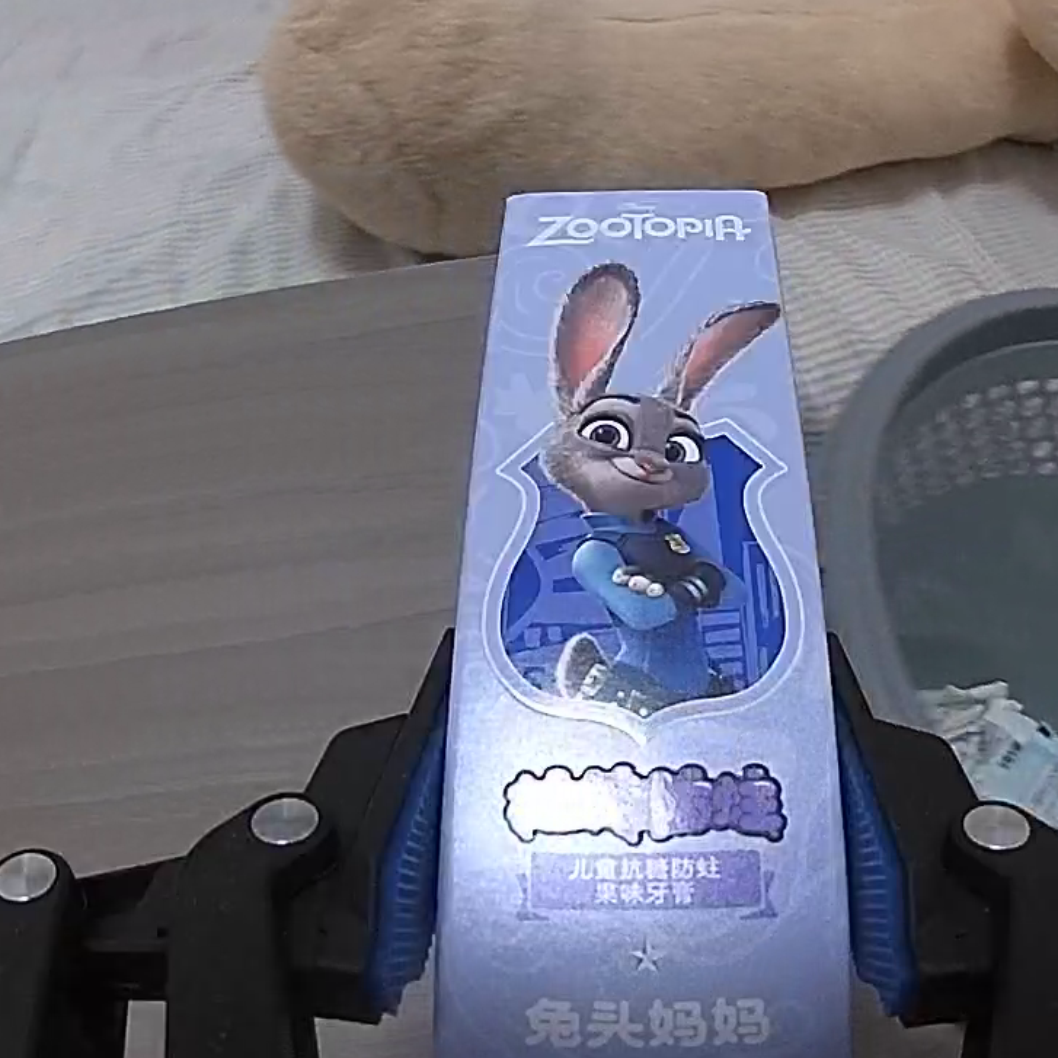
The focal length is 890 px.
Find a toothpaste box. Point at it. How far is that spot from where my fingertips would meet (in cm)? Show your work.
Where the fingertips would meet: pixel (640, 663), depth ≈ 13.1 cm
Toothpaste box: pixel (643, 910), depth ≈ 8.2 cm
Forward = object depth − fingertip depth = 8.2 − 13.1 = -4.9 cm
Right of the fingertips ≈ 0.0 cm
Down from the fingertips ≈ 1.4 cm
Distance = √(forward² + right² + down²) = √((-4.9)² + 0.0² + 1.4²) = 5.1 cm
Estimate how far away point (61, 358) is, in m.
0.282
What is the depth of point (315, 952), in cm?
6.4
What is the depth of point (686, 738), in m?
0.094
